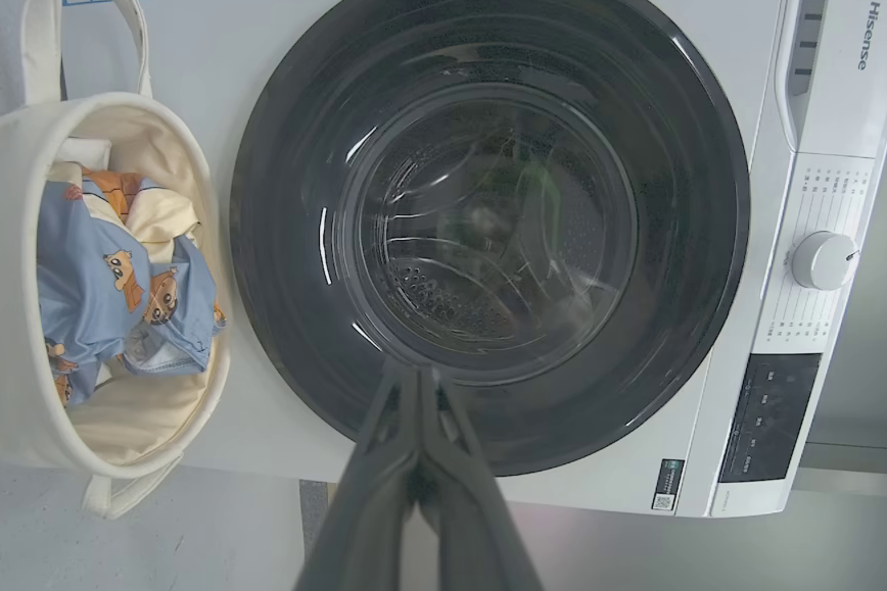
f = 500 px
1. Looking at the gripper camera image, is the white knob located at (823,259) narrower than 10 cm?
[1] Yes [2] No
[1]
2. If the robot picked up the white knob located at (823,259), would it need to carry it left or right to reach the clothes located at (107,285)?
[1] right [2] left
[2]
3. Seen from the wrist camera, is moving the door located at (485,213) toward the clothes located at (107,285) a move to the right or to the left?
[1] left [2] right
[1]
4. Seen from the camera, does the door located at (485,213) appear farther or closer than the clothes located at (107,285)?
[1] closer [2] farther
[2]
